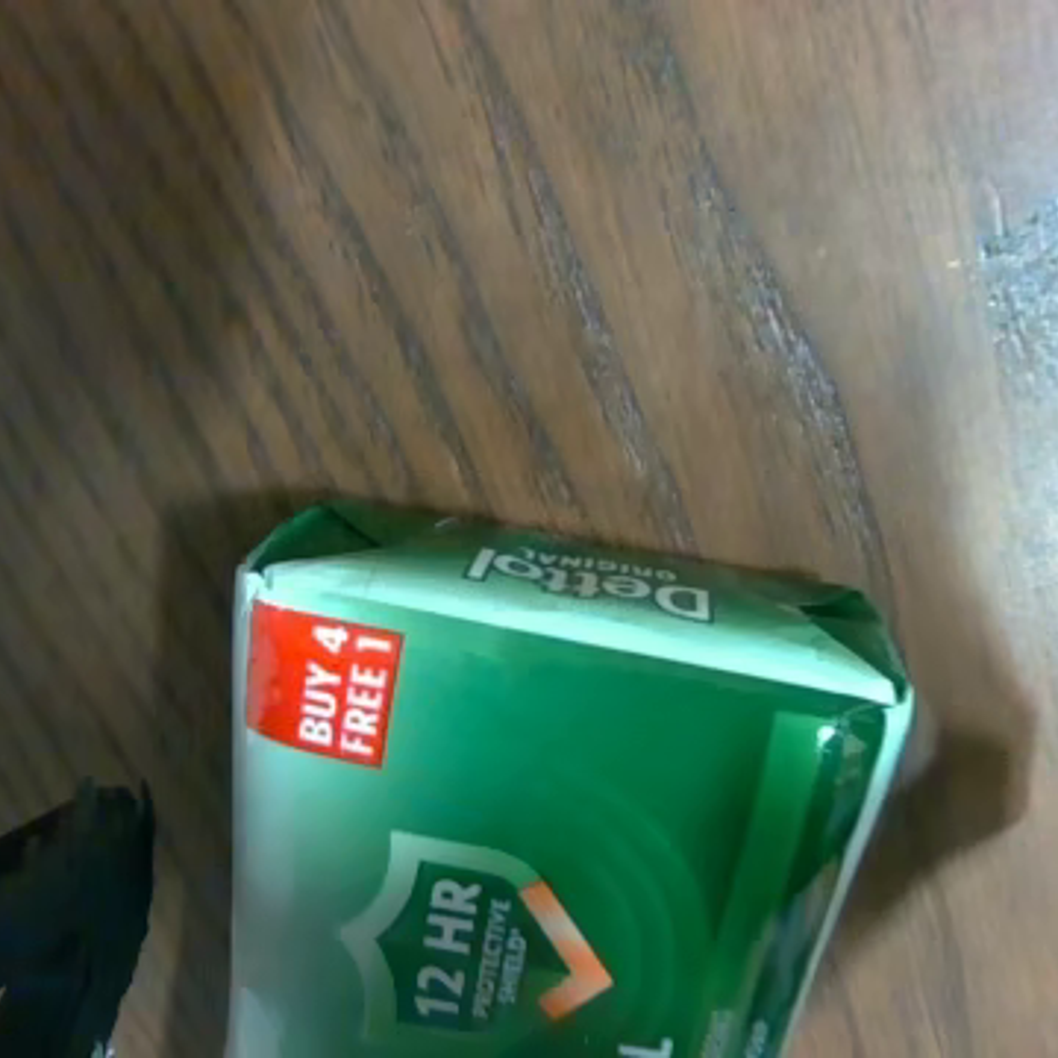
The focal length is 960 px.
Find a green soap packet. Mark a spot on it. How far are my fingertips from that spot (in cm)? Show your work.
Where the fingertips would meet: pixel (612, 875), depth ≈ 9.5 cm
Green soap packet: pixel (574, 733), depth ≈ 7.5 cm
Forward = object depth − fingertip depth = 7.5 − 9.5 = -2.0 cm
Right of the fingertips ≈ -0.3 cm
Down from the fingertips ≈ -1.8 cm
Straight-line distance = √(forward² + right² + down²) = √((-2.0)² + (-0.3)² + (-1.8)²) = 2.7 cm
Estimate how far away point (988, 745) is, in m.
0.103
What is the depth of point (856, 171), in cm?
8.5
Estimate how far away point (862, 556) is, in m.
0.097
